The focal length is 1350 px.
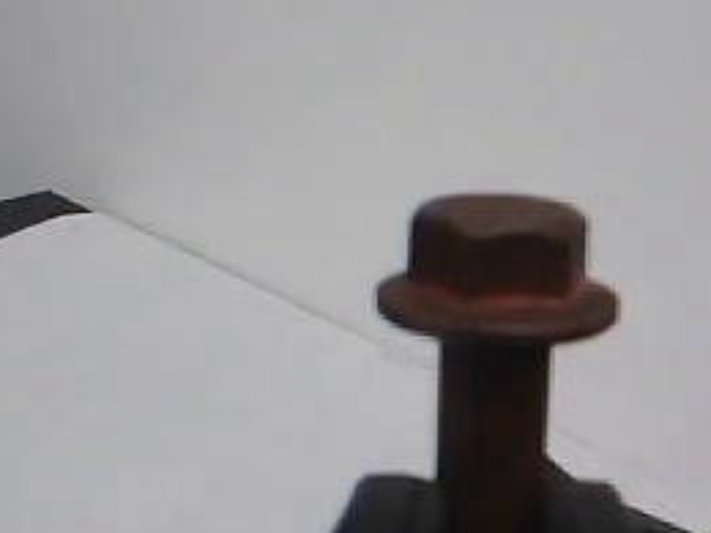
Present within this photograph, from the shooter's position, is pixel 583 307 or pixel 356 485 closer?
pixel 583 307

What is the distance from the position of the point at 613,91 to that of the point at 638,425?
0.18m

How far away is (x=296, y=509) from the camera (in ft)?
1.93

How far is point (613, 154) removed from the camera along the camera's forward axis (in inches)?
26.36

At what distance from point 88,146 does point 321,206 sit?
148mm

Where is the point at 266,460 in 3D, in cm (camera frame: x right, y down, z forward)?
(-4.0, 8.8, 61.9)

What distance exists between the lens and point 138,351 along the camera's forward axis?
0.68 meters

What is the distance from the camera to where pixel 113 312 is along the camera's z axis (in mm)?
709

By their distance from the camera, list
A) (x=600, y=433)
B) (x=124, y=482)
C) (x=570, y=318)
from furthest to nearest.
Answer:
(x=600, y=433) → (x=124, y=482) → (x=570, y=318)

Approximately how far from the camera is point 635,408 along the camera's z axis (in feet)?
2.31

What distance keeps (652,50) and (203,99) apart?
0.843ft

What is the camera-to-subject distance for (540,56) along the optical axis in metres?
0.67

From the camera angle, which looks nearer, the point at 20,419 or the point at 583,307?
the point at 583,307

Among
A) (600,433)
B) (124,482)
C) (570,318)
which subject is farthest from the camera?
(600,433)

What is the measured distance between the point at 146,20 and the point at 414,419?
0.27 meters

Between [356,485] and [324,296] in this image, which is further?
[324,296]

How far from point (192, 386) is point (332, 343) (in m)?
0.12

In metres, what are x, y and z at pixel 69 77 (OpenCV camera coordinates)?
(-0.163, -0.109, 0.791)

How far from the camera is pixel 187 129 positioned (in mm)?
772

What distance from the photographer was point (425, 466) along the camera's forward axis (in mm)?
662

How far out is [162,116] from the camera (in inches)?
30.54

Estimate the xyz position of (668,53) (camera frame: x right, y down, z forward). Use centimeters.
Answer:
(15.2, -10.4, 64.3)

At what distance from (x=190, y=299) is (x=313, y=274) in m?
0.07
